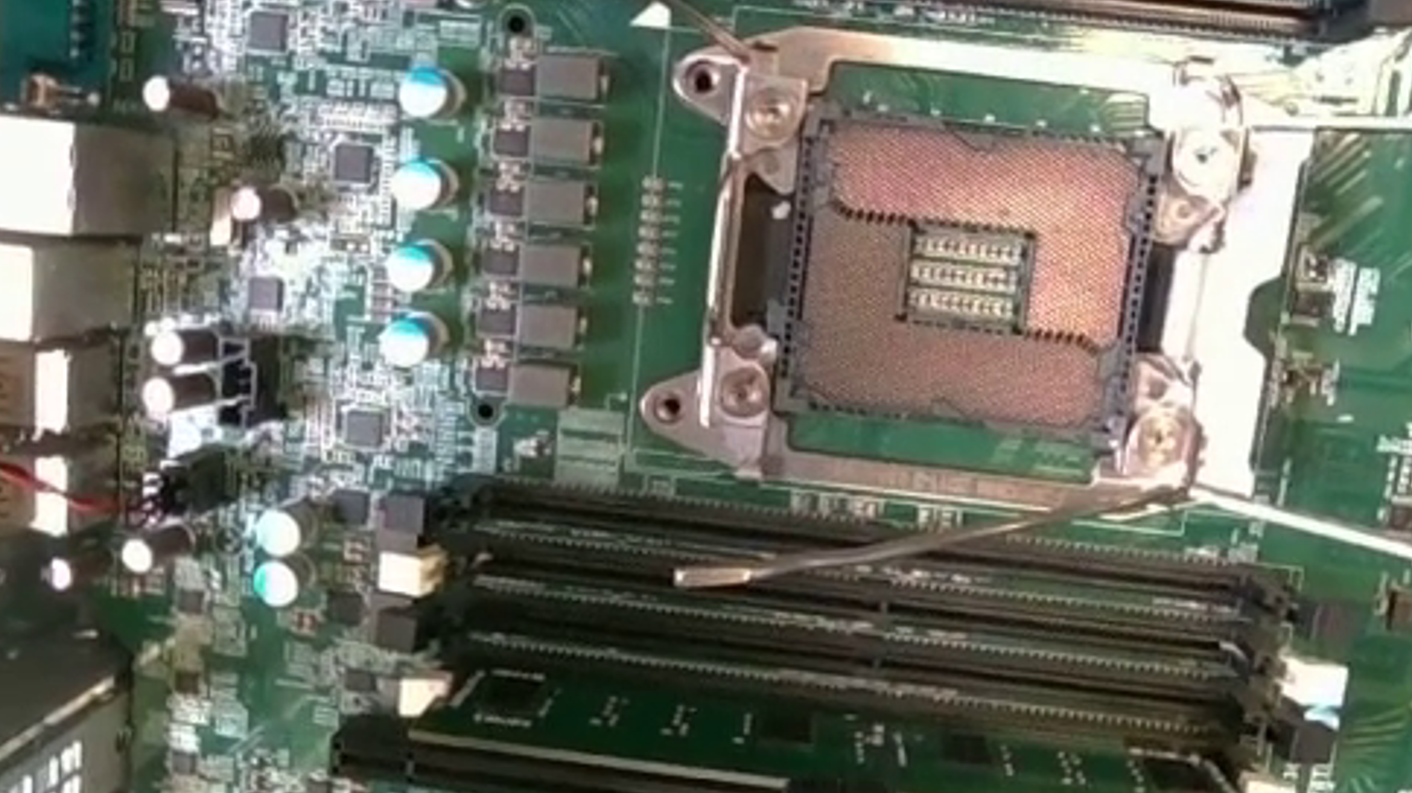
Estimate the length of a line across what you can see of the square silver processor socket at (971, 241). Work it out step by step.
Physical size ≈ 7.6 cm
Edges: (945, 497), (992, 47)
Size in the image = √((992 - 945)² + (497 - 47)²) = 452 px
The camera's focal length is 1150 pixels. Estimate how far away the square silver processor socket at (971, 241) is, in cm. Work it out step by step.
Depth = focal length · physical size / size in the image = 1150 · 7.6 / 452 = 19.3 cm
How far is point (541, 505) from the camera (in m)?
0.199
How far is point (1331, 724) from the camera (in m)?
0.186
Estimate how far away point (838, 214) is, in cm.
19.3
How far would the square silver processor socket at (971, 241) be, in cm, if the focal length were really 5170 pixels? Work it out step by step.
Depth = focal length · physical size / size in the image = 5170 · 7.6 / 452 = 86.9 cm
